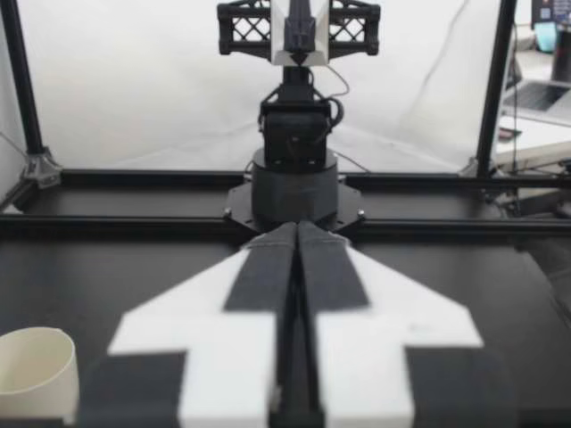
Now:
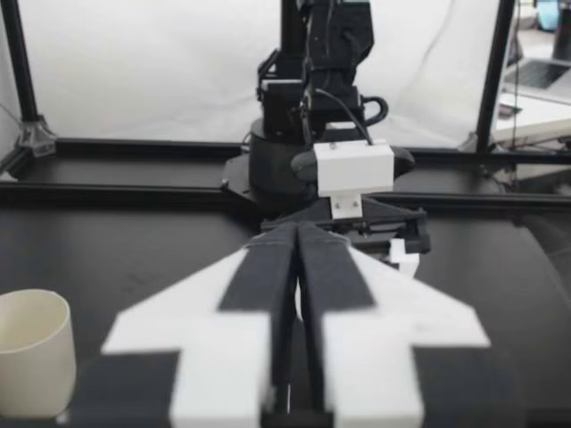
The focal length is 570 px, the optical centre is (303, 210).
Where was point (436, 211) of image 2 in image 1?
[437, 237]
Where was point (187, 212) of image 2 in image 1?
[190, 242]
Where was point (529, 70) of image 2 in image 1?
[528, 92]
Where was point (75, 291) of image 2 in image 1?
[79, 325]
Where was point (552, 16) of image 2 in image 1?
[550, 38]
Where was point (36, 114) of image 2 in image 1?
[41, 146]
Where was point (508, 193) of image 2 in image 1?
[509, 219]
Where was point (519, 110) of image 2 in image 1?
[519, 133]
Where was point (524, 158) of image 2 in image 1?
[525, 182]
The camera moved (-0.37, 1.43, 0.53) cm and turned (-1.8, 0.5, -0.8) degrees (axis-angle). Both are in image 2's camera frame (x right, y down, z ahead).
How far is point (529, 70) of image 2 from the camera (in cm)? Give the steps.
Same point in image 1: (528, 92)
Lens distortion: small
With the camera's turn undone = (528, 92) rotated by (1.8, -0.5, 0.8) degrees = (526, 77)
Disparity in y = 77 - 70 = 7 px, too small to triangulate
Estimated depth ≈ 123.4 cm
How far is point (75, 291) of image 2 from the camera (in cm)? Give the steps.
Same point in image 1: (79, 325)
Lens distortion: small
With the camera's turn undone = (79, 325) rotated by (1.8, -0.5, 0.8) degrees = (73, 304)
Disparity in y = 304 - 291 = 13 px
Pixels from centre = 304 - 210 = 94 px
Depth = (focal length * move down - pixels from centre * move ahead) / disparity = (570 * 1.43 - 94 * 0.53) / 13 = (815.1 - 49.82) / 13 = 765.28 / 13 = 58.9 cm
